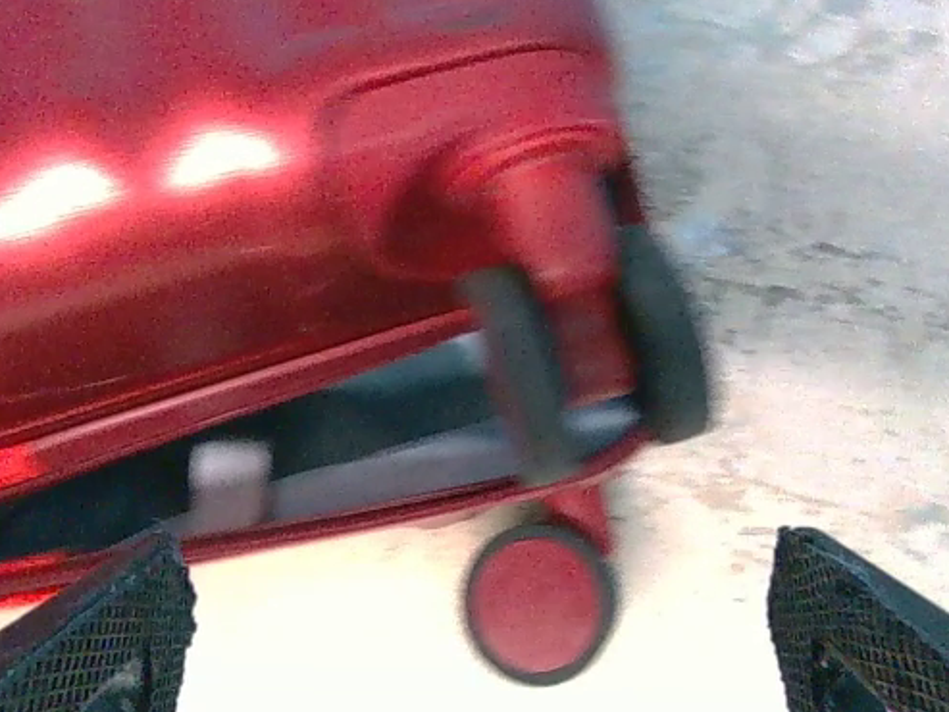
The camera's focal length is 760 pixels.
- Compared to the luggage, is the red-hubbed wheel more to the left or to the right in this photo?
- Right
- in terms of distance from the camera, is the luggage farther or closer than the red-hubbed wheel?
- Closer
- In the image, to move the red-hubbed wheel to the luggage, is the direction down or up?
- Up
